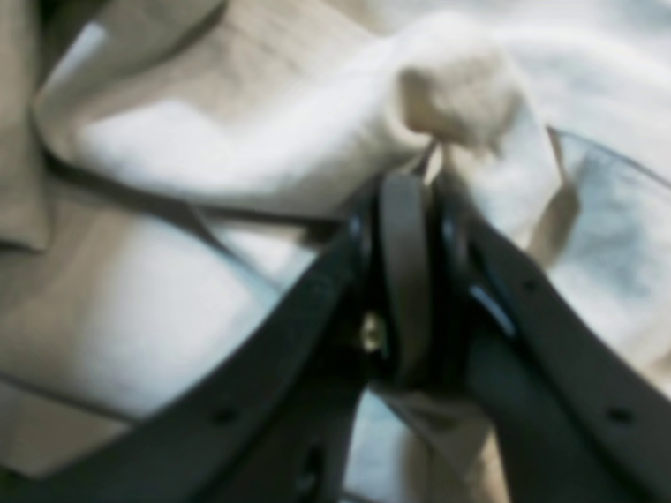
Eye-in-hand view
Camera distance of point <631, 373> (cm)? Roughly is fine. Don't use digits.
Answer:
Six centimetres.
Checking: how far is point <188, 139> from my camera right now (cm)? Roughly is fine. Don't use digits.
Answer:
Fourteen centimetres.
Estimate how far from the lens point <305, 404> is. (Unit: cm) Roughly is fine. Don't use digits.
Answer:
Seven centimetres.
distance point <301, 352> and point <631, 373>
(Unit: cm) Roughly is fine. Don't use digits.
Answer:
Five centimetres.
How far is point <208, 55> from me, looking through this camera (cm)? Roughly is fine. Don't use digits.
Answer:
Fourteen centimetres.
Can you tell how far point <426, 304> is from the camera (cm)? Roughly is fine. Don't use digits.
Answer:
Nine centimetres.
Of point <294, 23> and point <301, 352>, is the latter farther from the camera? Reply YES or NO.
Answer:
NO.
